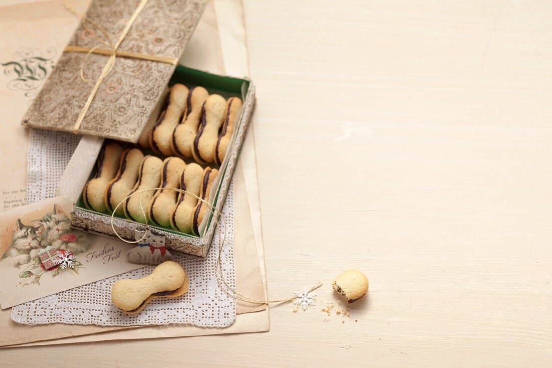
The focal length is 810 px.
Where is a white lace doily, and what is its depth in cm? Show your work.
Position in the image: (159, 309)
Endpoints: (15, 320), (233, 278)
Span in pixels = sqrt((233 - 15)**2 + (320 - 278)**2) = 222 px
Actual span ~ 19.6 cm
Depth = focal length * actual span / span in pixels = 810 * 19.6 / 222 = 71.5 cm
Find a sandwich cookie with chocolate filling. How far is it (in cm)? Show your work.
Position in the image: (149, 287)
Endpoints: (112, 301), (185, 274)
Span in pixels = sqrt((185 - 112)**2 + (301 - 274)**2) = 78 px
Actual span ~ 6.7 cm
Depth = focal length * actual span / span in pixels = 810 * 6.7 / 78 = 69.6 cm
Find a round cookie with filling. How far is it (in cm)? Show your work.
Position in the image: (351, 285)
Endpoints: (331, 283), (368, 286)
Span in pixels = sqrt((368 - 331)**2 + (286 - 283)**2) = 37 px
Actual span ~ 3.2 cm
Depth = focal length * actual span / span in pixels = 810 * 3.2 / 37 = 70.1 cm
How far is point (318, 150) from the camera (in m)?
0.784
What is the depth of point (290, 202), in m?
0.758
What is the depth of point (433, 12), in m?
0.866
